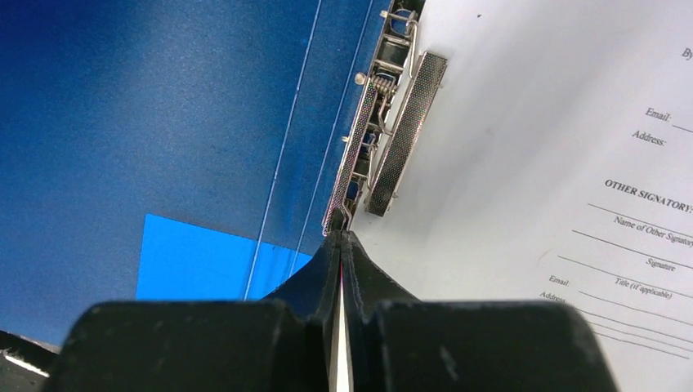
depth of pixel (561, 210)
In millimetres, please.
152 millimetres
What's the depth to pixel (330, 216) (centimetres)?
15.7 centimetres
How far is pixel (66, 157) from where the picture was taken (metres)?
0.157 metres
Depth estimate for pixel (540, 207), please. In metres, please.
0.152 metres
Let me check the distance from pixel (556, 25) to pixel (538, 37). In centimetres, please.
0.7 centimetres
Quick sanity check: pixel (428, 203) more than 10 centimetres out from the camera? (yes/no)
yes
